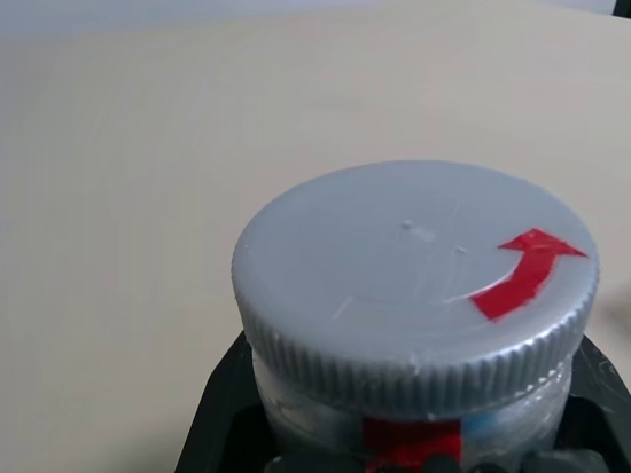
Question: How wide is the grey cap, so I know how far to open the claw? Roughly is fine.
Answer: roughly 2 inches

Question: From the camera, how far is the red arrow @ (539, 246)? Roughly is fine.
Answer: roughly 3 inches

